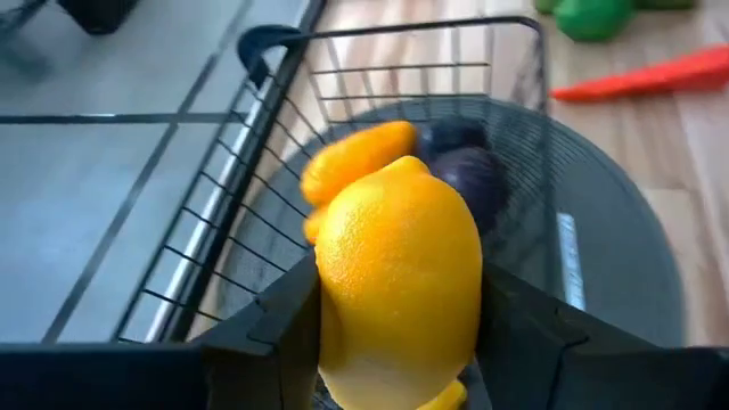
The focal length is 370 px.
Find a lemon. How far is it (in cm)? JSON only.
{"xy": [399, 245], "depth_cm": 8.2}
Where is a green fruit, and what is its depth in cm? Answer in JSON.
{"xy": [590, 18], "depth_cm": 36.9}
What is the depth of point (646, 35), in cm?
37.4
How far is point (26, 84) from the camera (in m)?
2.495
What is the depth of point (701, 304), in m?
0.244
